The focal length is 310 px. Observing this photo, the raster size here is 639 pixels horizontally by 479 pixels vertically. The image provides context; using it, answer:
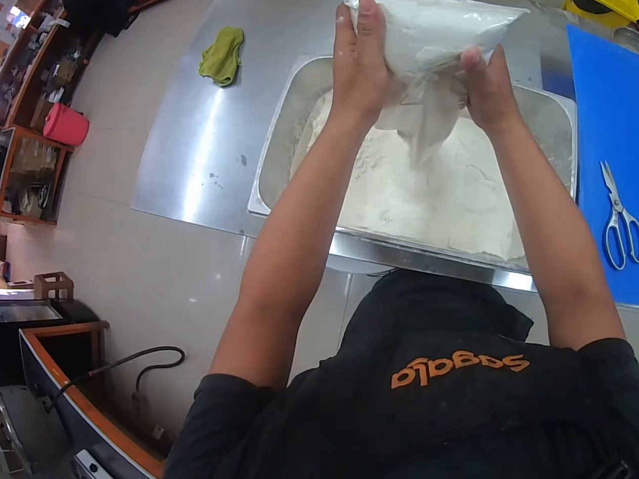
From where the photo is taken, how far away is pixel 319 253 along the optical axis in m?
0.330

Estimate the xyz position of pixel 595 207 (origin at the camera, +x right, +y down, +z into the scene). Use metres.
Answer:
(0.468, -0.056, 0.376)

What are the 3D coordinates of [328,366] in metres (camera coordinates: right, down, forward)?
(0.005, 0.115, 0.267)

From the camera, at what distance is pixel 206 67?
74.4cm

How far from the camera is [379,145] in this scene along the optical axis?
589 millimetres

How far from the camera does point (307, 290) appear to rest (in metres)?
0.338

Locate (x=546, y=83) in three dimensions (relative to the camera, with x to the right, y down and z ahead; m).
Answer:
(0.510, -0.374, 0.513)

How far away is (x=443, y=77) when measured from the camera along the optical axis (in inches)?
9.87

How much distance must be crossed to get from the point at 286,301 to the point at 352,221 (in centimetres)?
33.6

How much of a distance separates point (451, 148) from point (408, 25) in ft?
1.321

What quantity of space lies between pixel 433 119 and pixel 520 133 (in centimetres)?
9.6

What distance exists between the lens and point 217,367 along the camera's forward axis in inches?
10.81

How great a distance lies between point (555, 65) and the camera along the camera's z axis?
51.6cm

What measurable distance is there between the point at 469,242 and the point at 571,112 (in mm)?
313

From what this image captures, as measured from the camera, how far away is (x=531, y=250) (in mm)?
288

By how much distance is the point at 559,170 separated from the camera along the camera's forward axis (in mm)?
408

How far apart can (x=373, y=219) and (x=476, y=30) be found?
43.1 cm
